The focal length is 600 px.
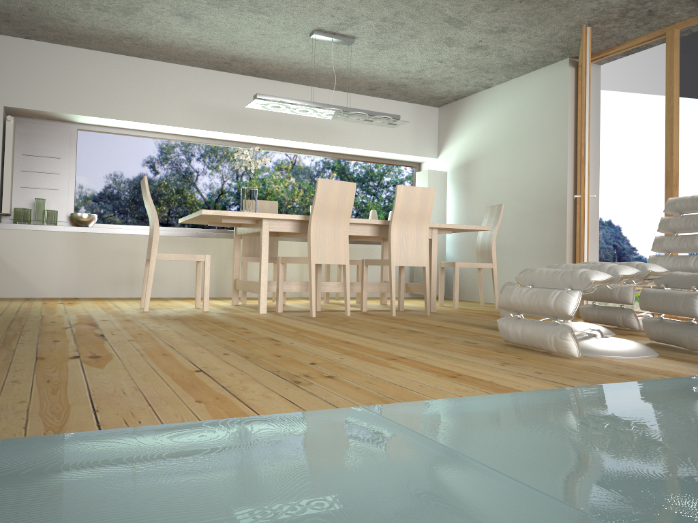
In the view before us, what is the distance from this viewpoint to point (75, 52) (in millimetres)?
5913

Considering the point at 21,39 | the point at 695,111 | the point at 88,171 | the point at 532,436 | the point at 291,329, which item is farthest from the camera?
the point at 88,171

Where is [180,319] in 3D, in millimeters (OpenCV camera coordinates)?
(-1100, 500, 3956)

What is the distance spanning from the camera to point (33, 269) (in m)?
5.71

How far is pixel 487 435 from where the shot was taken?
1401 mm

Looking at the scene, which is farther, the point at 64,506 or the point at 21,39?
the point at 21,39

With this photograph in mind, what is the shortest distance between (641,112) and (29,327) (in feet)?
69.7

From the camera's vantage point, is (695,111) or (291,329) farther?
(695,111)

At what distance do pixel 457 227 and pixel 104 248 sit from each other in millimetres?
3454

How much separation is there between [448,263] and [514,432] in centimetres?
445

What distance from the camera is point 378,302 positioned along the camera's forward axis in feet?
20.7

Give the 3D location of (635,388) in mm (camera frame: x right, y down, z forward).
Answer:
(955, 484, 2012)

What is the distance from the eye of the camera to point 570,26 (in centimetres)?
510

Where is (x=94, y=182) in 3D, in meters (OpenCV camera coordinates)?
(-2.68, -0.64, 6.36)

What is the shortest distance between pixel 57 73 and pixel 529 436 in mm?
5875

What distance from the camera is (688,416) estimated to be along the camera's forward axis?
1639 mm

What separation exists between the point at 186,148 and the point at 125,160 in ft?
2.19

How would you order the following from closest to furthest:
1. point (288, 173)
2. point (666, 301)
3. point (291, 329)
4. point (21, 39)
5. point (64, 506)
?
point (64, 506)
point (666, 301)
point (291, 329)
point (21, 39)
point (288, 173)

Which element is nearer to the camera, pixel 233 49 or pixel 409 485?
pixel 409 485

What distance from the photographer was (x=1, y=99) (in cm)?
562

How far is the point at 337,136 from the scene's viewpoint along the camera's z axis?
7.16 m

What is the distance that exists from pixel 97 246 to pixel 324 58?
293 cm

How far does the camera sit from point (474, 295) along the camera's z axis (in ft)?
23.0
